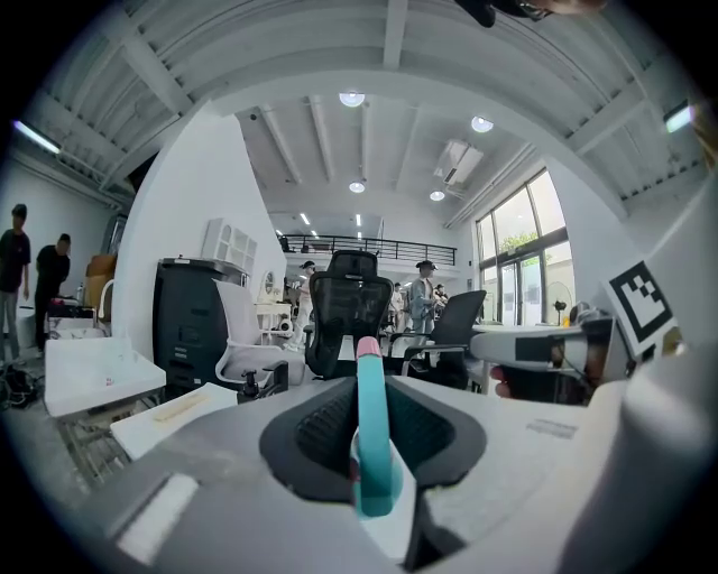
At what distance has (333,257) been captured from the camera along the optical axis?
3.345ft

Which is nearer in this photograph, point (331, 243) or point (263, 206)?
point (263, 206)

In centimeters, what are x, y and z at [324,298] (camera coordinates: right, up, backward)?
(-23.0, -5.1, -98.7)

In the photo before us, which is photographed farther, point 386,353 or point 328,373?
point 386,353

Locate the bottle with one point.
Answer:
(370, 422)

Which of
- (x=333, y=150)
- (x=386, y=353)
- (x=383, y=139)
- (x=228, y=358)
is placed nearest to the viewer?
(x=228, y=358)

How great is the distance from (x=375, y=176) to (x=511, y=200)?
14.184 feet

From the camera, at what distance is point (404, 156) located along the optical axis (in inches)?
165.29

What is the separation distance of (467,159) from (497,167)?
0.816 metres

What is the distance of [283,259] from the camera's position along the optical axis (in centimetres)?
437.9

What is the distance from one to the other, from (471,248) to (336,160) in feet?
17.823

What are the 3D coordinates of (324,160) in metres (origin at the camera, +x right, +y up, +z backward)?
(-1.288, 4.307, -4.737)

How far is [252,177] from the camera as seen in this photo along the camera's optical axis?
8.485ft

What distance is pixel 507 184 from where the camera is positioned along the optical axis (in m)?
3.008

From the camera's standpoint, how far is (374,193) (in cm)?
568.8

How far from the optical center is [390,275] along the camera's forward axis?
594.0 centimetres

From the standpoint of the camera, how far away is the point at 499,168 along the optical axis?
2.826 metres

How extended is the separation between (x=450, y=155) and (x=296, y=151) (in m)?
4.762
